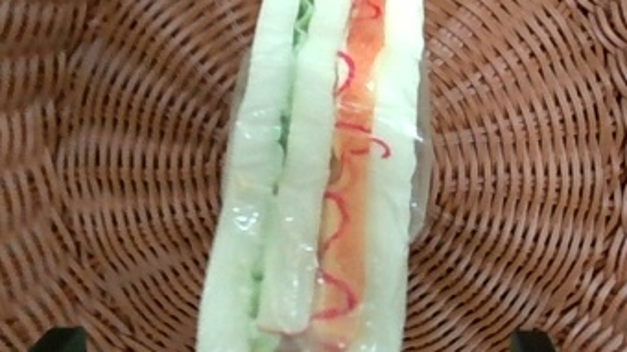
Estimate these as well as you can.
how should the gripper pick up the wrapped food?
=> gently, so it doesn't get squashed
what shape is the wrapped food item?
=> it's long and narrow, with fairly straight sides.
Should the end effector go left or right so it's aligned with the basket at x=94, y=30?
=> Left
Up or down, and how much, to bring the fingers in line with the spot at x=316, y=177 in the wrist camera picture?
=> Up by 3.2 centimetres
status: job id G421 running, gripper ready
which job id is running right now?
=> G421
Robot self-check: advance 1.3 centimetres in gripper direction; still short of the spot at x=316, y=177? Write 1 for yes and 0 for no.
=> 1
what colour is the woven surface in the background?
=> reddish brown
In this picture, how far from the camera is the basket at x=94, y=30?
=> About 26.9 centimetres
